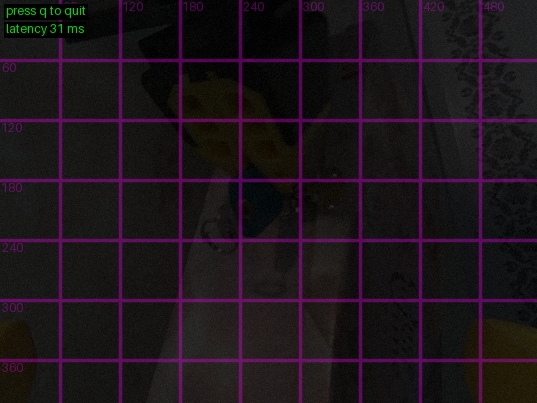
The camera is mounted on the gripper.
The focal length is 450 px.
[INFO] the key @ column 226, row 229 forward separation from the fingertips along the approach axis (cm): 7
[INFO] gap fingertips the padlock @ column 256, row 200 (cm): 8
